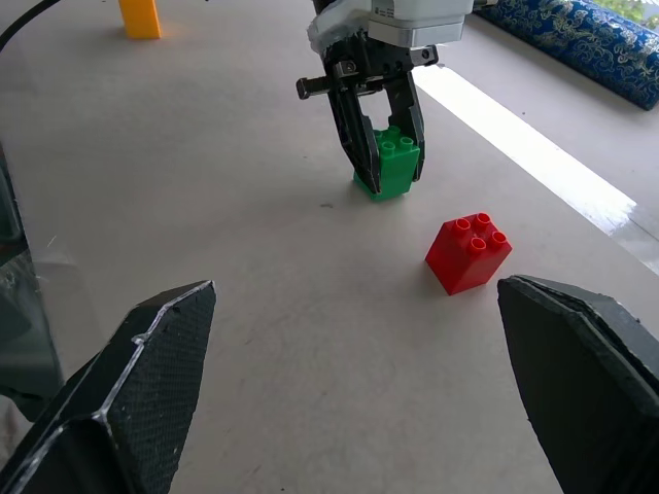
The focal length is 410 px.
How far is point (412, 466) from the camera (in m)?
0.182
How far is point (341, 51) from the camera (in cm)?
25.1
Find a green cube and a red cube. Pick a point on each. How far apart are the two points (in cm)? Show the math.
Green cube: pixel (399, 153), depth ~ 26.7 cm
Red cube: pixel (470, 249), depth ~ 22.1 cm
Gap across the image ~ 7.0 cm
Depth gap = 26.7 - 22.1 = 4.6 cm
Distance = sqrt(gap across the image**2 + depth gap**2) = sqrt(7.0**2 + 4.6**2) = 8.4 cm
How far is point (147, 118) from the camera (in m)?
0.320
